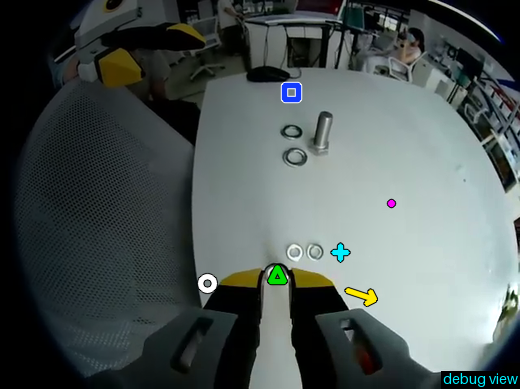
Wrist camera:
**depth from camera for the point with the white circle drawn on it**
16.8 centimetres

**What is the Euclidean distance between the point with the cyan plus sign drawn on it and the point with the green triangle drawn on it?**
9.4 centimetres

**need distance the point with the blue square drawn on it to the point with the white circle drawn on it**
39.6 centimetres

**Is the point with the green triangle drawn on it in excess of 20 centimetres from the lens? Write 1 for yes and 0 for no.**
0

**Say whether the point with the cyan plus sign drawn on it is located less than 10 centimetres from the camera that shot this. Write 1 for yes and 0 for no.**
0

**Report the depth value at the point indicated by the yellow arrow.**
14.8 centimetres

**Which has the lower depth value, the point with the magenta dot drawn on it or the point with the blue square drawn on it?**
The point with the magenta dot drawn on it

